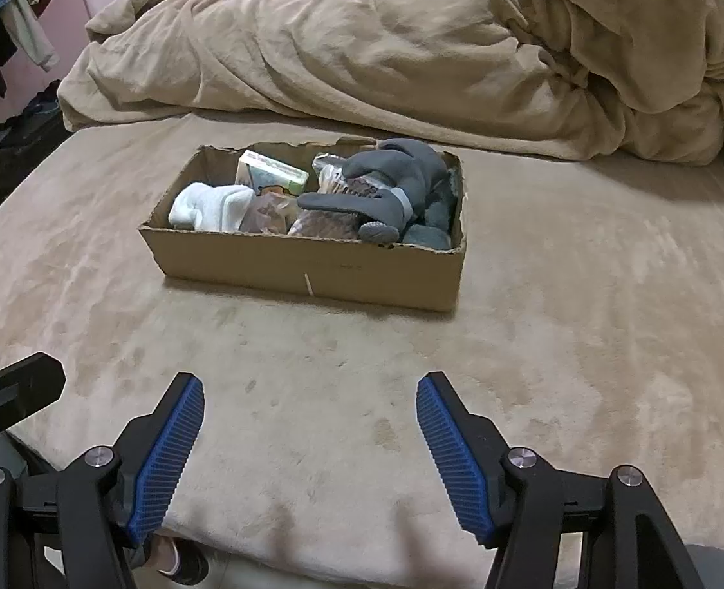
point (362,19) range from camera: 40 centimeters
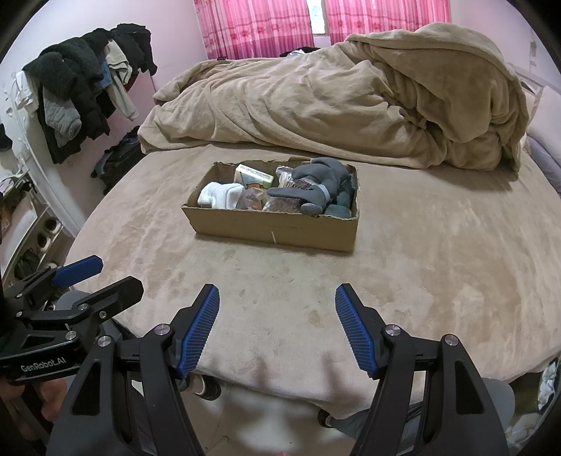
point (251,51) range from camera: 199 centimeters
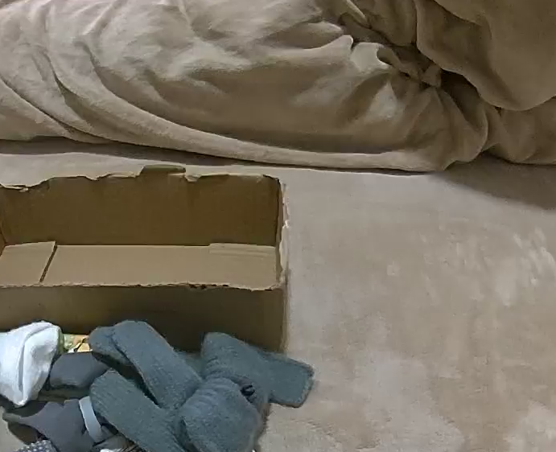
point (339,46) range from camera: 49 centimeters
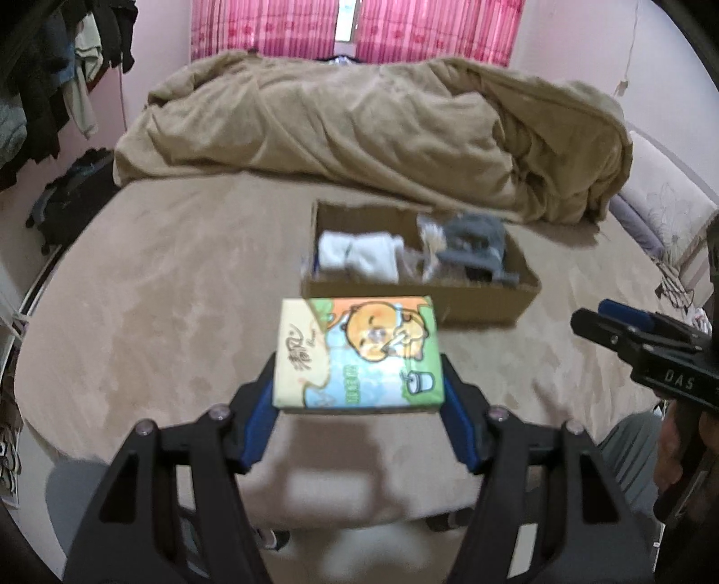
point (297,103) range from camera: 40 centimeters
